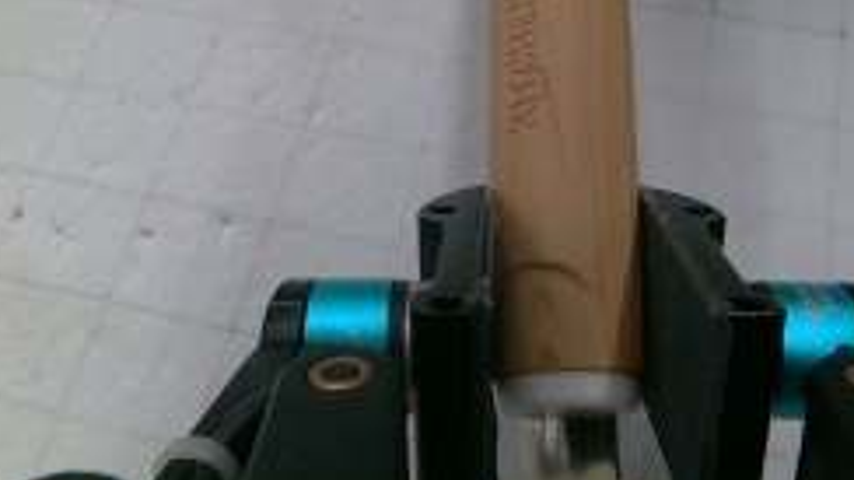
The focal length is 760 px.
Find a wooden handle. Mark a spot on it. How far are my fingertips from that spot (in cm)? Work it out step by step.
Where the fingertips would meet: pixel (555, 267), depth ≈ 11.4 cm
Wooden handle: pixel (565, 176), depth ≈ 8.7 cm
Forward = object depth - fingertip depth = 8.7 - 11.4 = -2.7 cm
Right of the fingertips ≈ -0.1 cm
Down from the fingertips ≈ -1.2 cm
Straight-line distance = √(forward² + right² + down²) = √((-2.7)² + (-0.1)² + (-1.2)²) = 3.0 cm
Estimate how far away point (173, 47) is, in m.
0.15
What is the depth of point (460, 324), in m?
0.07
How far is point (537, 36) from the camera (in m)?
0.09
